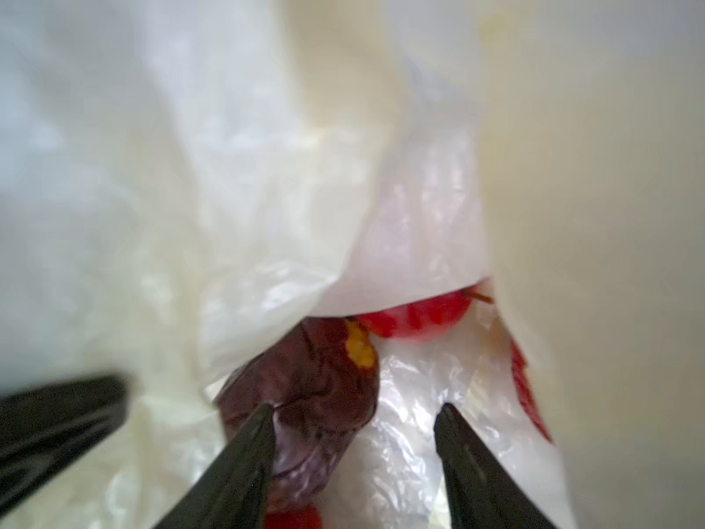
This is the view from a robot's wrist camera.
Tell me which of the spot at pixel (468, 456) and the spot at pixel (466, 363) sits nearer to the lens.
The spot at pixel (468, 456)
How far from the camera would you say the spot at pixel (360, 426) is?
About 11.4 centimetres
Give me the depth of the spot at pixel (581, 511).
About 13.1 centimetres
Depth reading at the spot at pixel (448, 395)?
About 14.9 centimetres
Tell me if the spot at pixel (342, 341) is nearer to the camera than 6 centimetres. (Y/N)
N
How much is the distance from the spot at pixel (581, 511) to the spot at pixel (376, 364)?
About 11.3 centimetres
